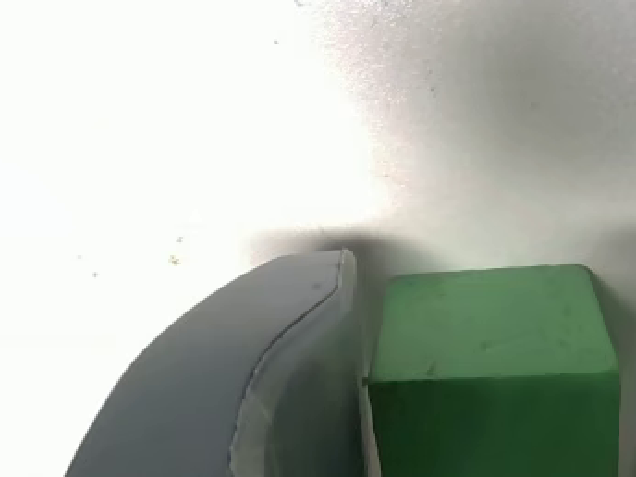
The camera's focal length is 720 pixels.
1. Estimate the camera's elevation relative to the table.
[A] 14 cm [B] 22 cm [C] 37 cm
A
